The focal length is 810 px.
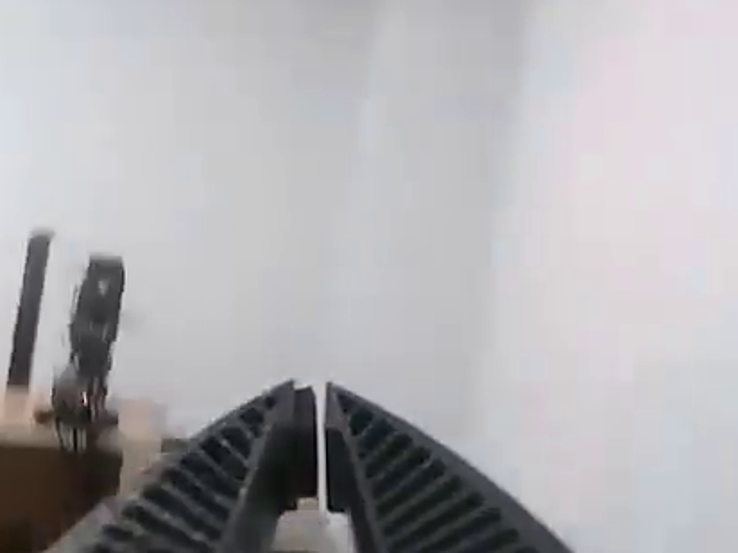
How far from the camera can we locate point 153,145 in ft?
4.359

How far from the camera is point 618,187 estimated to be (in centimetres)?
68.7

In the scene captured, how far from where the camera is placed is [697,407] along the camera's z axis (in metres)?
0.569

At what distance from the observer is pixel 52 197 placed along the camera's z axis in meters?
1.306

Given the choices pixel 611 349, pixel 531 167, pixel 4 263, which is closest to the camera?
pixel 611 349

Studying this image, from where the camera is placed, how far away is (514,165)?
0.848 m

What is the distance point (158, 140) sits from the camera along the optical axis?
1.330m

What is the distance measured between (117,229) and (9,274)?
0.586ft

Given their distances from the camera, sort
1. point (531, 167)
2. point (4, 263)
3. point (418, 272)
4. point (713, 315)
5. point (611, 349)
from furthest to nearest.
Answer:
point (4, 263)
point (418, 272)
point (531, 167)
point (611, 349)
point (713, 315)

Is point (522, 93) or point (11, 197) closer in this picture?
point (522, 93)

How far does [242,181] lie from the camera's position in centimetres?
134.0

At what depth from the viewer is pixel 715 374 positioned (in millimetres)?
557

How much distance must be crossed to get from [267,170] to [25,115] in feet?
1.295

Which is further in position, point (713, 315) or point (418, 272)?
point (418, 272)

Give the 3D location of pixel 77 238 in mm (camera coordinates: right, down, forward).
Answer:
(-468, -61, 1307)

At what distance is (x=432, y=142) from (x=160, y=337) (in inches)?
22.36

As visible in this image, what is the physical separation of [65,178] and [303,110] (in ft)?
1.317

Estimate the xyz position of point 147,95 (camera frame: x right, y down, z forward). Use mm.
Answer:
(-364, -298, 1331)

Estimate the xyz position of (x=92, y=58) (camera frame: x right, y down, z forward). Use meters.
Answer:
(-0.452, -0.358, 1.324)

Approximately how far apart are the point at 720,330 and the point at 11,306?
1086 mm

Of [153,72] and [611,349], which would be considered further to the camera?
[153,72]

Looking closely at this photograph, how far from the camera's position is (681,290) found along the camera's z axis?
0.599m

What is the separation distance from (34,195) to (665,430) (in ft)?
3.475
